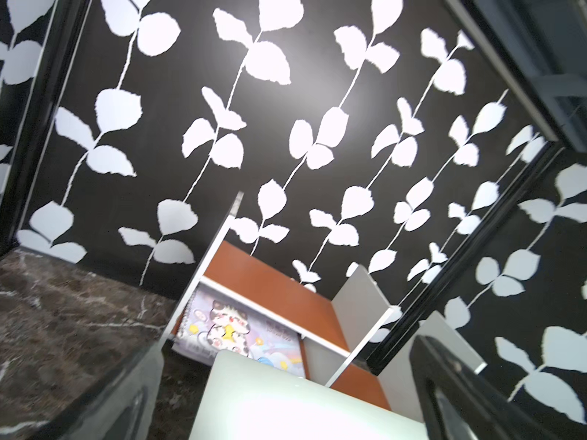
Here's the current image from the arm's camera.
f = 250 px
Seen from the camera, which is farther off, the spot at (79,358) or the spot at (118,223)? The spot at (118,223)
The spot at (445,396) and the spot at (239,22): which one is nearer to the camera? The spot at (445,396)
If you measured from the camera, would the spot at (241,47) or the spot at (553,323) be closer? The spot at (241,47)
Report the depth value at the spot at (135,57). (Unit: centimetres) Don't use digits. Forty-seven centimetres
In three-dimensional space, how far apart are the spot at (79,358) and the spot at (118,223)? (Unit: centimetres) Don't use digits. Twenty-eight centimetres
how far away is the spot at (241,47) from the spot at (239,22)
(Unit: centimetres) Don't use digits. Four centimetres
